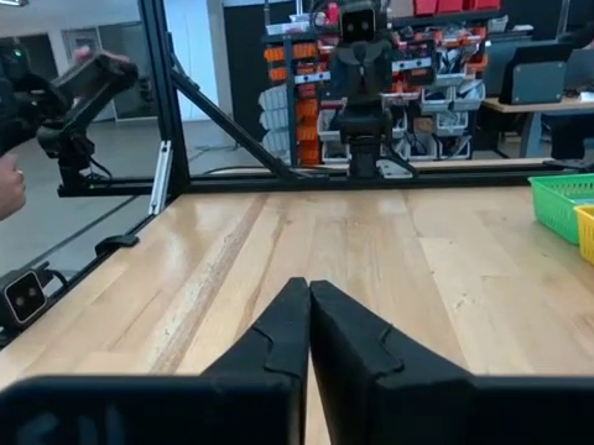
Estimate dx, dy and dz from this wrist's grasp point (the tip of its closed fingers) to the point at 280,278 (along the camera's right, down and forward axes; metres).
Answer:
(-0.022, 0.047, 0.363)

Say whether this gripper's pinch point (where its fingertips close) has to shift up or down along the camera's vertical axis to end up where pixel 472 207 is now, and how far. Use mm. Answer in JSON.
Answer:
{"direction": "up", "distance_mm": 43}

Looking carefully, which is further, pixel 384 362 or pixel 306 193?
pixel 306 193

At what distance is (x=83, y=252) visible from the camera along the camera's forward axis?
2333 millimetres

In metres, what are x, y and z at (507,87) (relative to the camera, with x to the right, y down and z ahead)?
(0.977, -0.630, 1.949)

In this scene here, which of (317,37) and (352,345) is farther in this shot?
(317,37)

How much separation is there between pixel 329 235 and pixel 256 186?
243 mm

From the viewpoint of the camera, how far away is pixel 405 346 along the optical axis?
0.226 feet

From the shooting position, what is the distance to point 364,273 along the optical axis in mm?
473

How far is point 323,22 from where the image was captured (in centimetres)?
230.5

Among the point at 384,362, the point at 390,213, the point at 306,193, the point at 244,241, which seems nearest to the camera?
the point at 384,362

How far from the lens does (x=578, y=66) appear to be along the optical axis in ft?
6.471

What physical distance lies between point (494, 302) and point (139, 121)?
3877 millimetres

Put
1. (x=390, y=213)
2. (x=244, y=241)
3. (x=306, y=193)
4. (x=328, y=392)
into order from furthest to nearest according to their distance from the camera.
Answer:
(x=306, y=193), (x=390, y=213), (x=244, y=241), (x=328, y=392)

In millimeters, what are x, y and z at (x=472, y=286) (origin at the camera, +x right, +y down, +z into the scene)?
(184, 68, 441)

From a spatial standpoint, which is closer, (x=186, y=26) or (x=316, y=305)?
(x=316, y=305)

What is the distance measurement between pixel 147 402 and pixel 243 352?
3.1 cm

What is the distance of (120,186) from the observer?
31.57 inches

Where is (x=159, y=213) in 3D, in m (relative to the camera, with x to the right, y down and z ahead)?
(-0.243, -0.016, 0.694)

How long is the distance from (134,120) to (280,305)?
4.098 m

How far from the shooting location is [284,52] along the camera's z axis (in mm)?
2283

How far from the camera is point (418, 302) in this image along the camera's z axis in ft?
1.367

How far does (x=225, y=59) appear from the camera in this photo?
3.295m

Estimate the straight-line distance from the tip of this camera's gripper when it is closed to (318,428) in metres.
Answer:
0.213

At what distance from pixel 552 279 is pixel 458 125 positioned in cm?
177.7

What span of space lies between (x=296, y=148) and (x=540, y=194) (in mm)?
1982

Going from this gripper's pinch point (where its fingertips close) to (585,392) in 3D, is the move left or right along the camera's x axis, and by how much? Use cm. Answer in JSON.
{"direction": "right", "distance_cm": 2.3}
